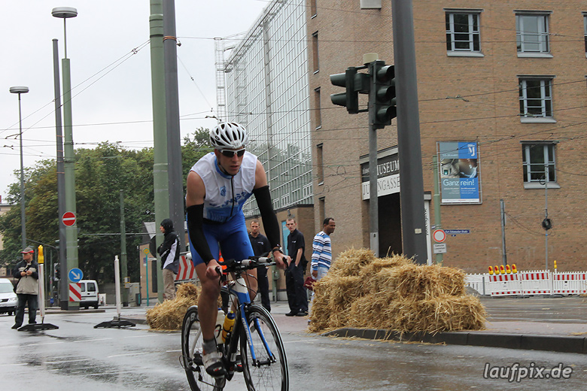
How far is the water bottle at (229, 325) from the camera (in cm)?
530.1
